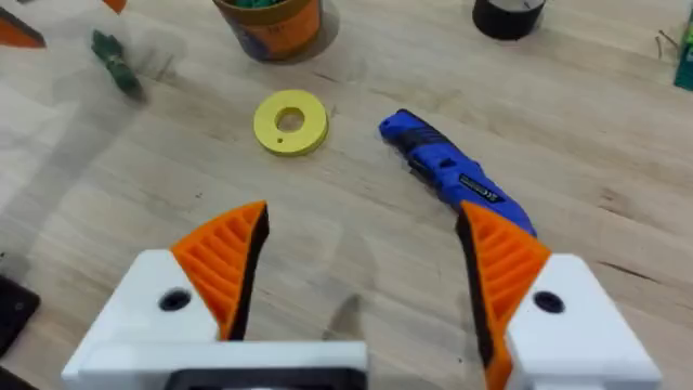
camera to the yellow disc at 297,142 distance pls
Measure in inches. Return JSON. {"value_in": 18.4}
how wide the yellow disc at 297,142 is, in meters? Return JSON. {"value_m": 0.090}
